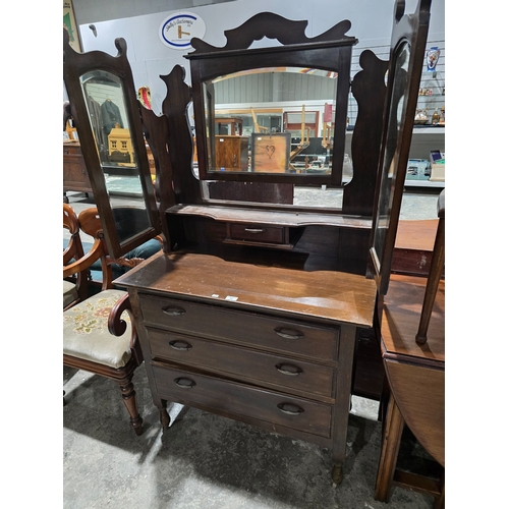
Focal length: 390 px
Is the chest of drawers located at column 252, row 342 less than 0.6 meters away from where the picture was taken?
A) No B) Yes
A
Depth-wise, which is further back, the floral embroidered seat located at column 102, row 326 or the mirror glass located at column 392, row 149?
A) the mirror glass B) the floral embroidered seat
B
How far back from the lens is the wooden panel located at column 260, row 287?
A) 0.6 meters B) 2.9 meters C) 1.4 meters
C
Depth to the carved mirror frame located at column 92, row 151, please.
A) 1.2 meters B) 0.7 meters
A
